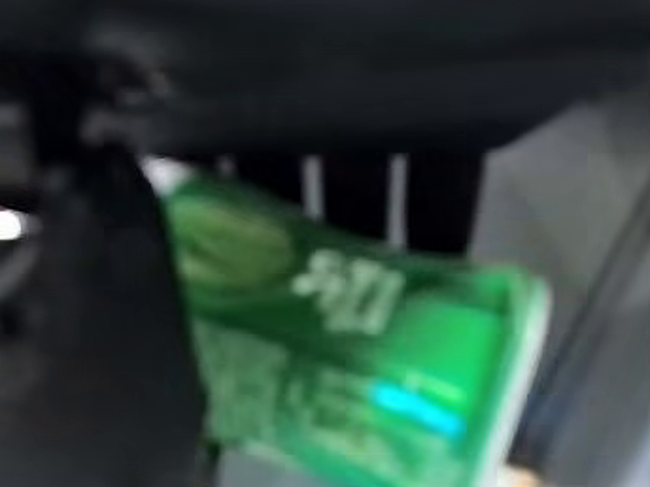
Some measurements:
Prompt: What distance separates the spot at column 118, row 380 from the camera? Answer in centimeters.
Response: Roughly 6.6cm

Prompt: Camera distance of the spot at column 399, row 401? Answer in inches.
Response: Roughly 3.3in

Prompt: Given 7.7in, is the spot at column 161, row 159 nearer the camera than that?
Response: Yes

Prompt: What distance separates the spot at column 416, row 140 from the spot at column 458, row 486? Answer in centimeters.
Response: Roughly 5.2cm

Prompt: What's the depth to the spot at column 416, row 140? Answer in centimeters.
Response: Roughly 7.3cm

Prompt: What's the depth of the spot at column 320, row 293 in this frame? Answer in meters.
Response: Roughly 0.090m

